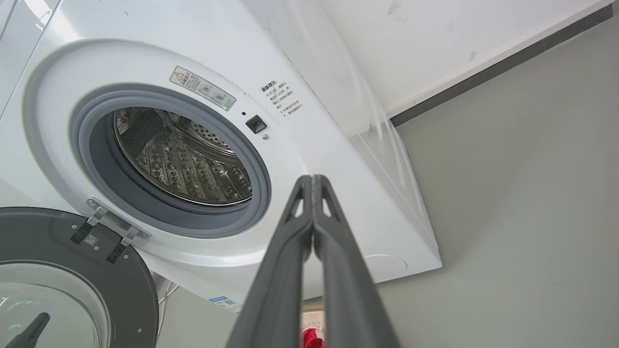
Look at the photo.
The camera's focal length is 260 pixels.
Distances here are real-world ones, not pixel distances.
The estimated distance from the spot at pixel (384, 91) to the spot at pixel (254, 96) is 719mm.
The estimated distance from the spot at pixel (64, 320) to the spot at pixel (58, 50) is 459mm.
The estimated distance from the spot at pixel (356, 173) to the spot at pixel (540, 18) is 824mm.
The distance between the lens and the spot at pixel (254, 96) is 319mm.
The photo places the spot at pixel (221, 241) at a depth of 577mm.
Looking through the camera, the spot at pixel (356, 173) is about 387mm away.
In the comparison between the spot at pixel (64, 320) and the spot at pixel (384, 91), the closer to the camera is the spot at pixel (64, 320).
